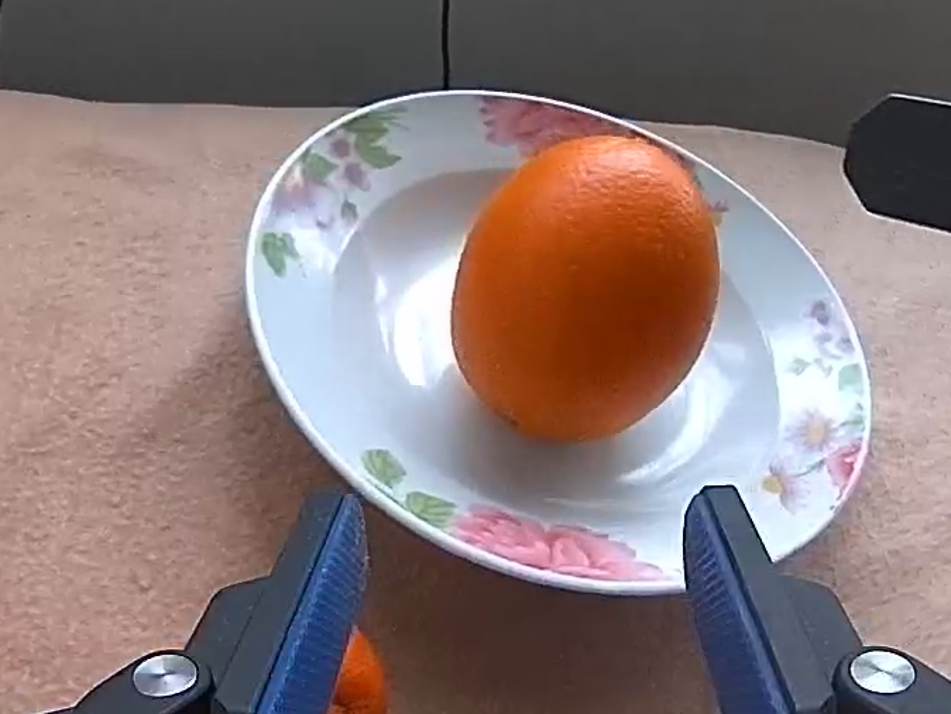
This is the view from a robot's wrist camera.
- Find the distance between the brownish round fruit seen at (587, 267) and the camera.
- ~18.9 centimeters
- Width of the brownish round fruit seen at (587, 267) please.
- ~6.2 centimeters
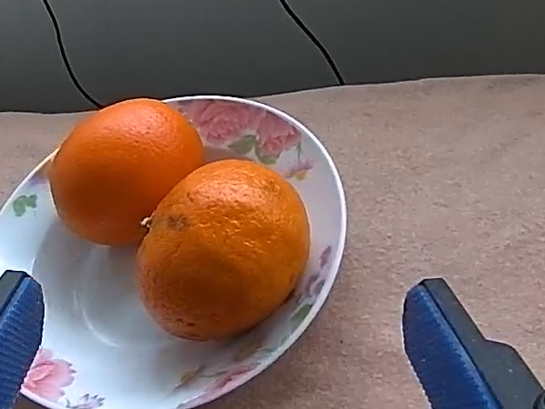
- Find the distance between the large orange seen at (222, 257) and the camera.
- ~18.7 centimeters
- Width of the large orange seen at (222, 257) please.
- ~7.0 centimeters
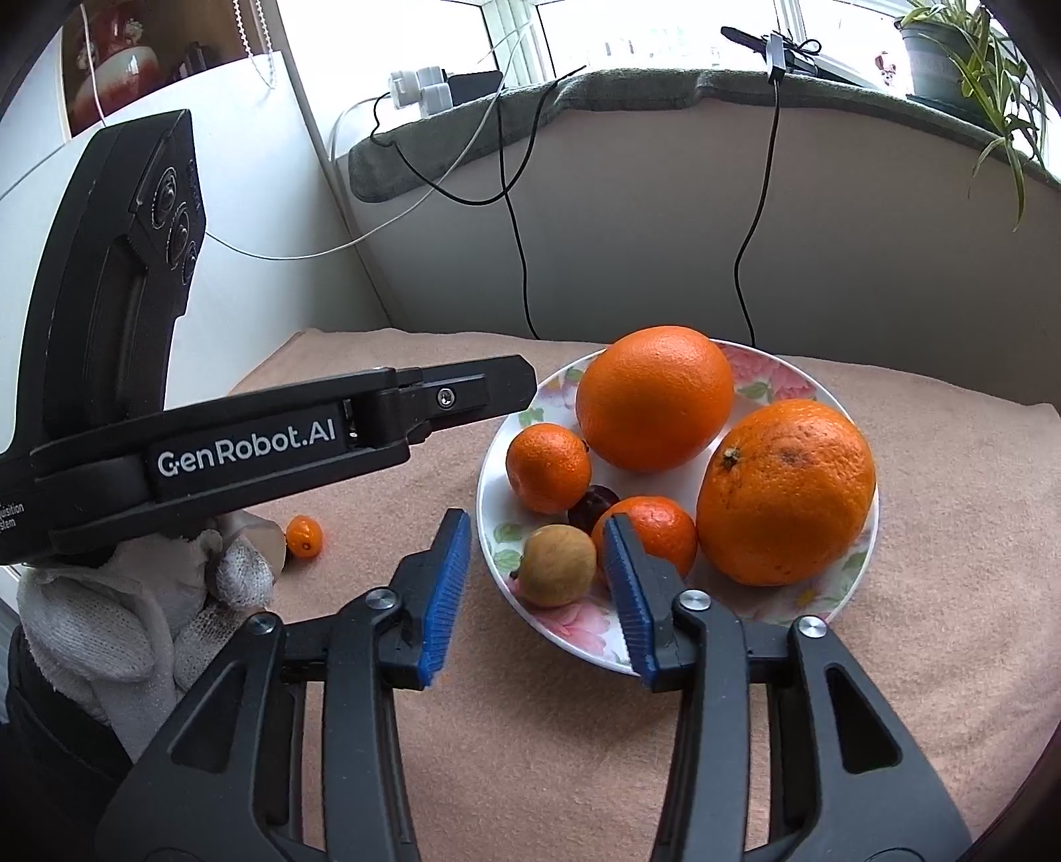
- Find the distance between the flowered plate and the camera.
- ~12.7 centimeters
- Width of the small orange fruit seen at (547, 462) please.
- ~3.4 centimeters
